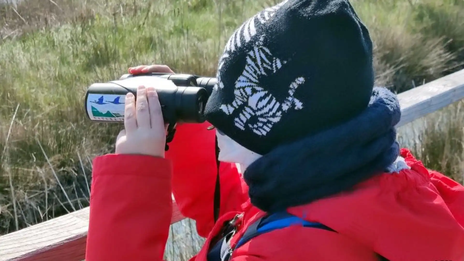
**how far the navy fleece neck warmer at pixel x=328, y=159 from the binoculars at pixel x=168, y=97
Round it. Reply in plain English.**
Between the navy fleece neck warmer at pixel x=328, y=159 and the binoculars at pixel x=168, y=97, the distance is 24cm.

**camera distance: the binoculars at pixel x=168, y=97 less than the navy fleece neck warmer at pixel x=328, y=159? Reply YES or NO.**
NO.

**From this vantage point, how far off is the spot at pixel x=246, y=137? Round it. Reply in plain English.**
Looking through the camera, the spot at pixel x=246, y=137 is about 95cm away.

